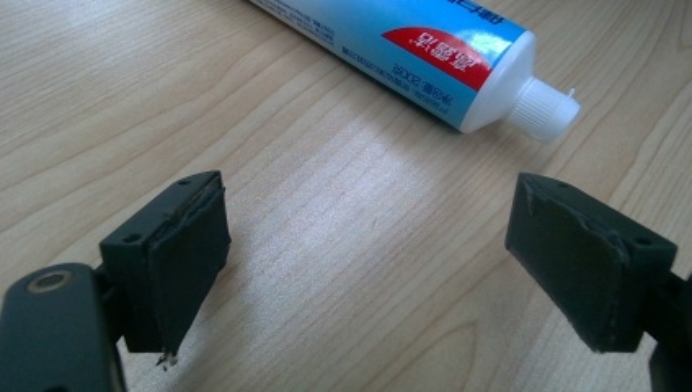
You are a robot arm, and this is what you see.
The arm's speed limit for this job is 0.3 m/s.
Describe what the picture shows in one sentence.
Two black gripper fingers are spread apart above a light wood-grain surface, with a blue, white and red toothpaste tube lying near the top.
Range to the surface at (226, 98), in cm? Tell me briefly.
Looks like 13.3 cm.
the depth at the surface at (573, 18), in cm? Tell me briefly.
Depth: 17.4 cm.
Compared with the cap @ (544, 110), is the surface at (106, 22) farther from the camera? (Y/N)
Y.
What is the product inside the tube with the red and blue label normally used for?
It is toothpaste, which is used for cleaning teeth.
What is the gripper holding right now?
Nothing, it is empty
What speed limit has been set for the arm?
0.3 m/s
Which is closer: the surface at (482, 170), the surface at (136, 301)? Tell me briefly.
The surface at (136, 301).
